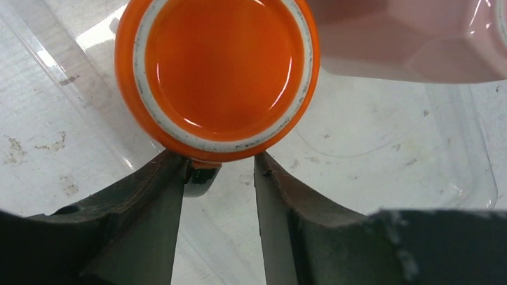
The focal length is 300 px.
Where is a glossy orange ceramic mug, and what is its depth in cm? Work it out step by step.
Pixel: (217, 53)
Opposite edges: (119, 88), (314, 24)
Span in the image = √((314 − 119)² + (88 − 24)²) = 205 px
Actual span ≈ 7.8 cm
Depth = focal length × actual span ÷ span in the image = 300 × 7.8 ÷ 205 = 11.4 cm
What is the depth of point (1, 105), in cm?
17.5
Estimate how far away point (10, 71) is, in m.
0.17
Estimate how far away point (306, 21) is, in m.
0.12
